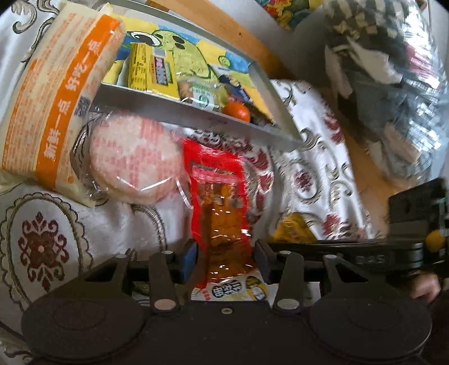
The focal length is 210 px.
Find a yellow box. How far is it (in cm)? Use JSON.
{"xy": [151, 70], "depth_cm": 17.2}
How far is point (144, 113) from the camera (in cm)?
16.8
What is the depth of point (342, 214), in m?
0.32
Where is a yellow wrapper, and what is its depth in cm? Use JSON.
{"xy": [291, 230], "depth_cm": 18.5}
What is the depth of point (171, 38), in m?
0.28
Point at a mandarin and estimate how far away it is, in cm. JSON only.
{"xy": [237, 111], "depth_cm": 23.6}
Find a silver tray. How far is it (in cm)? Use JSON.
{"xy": [182, 112], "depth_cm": 18.5}
